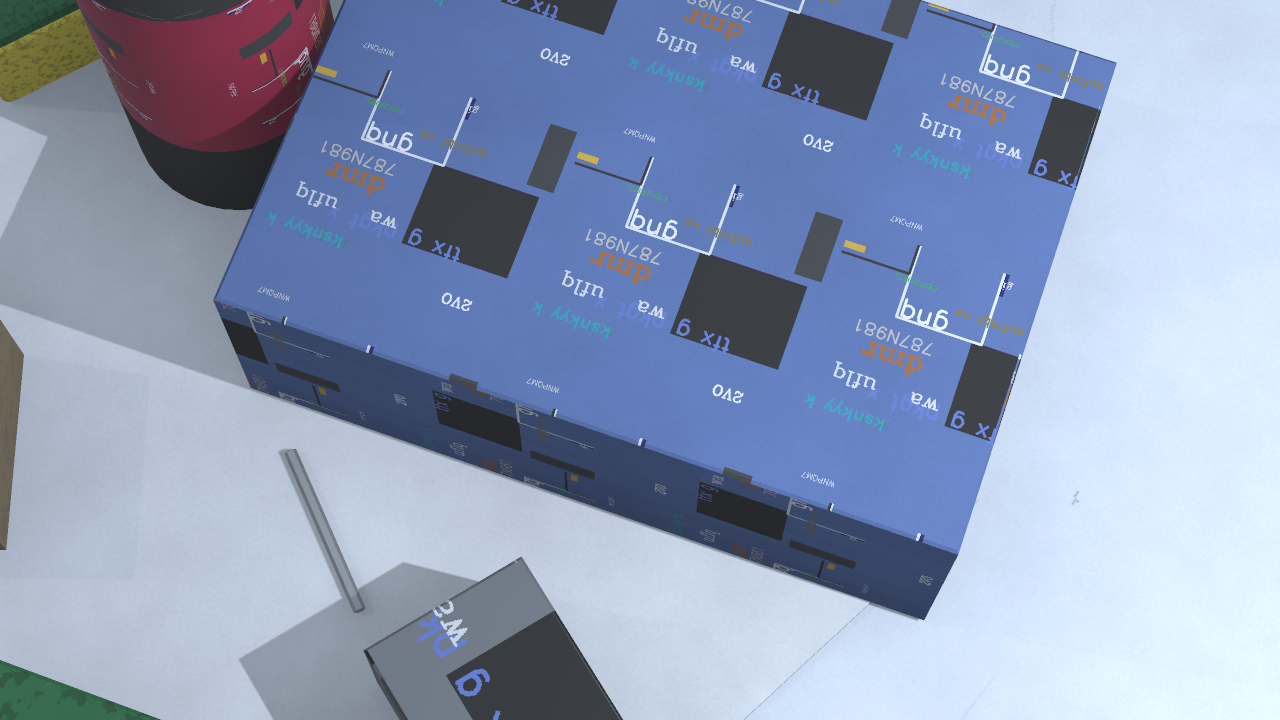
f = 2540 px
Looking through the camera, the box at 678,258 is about 0.618 m away.
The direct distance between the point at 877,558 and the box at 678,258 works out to 0.088 m.
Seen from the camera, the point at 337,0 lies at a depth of 0.717 m.
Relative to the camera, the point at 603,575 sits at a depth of 0.664 m.
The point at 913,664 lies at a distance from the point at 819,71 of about 0.155 m.
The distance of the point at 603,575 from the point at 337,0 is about 0.183 m.
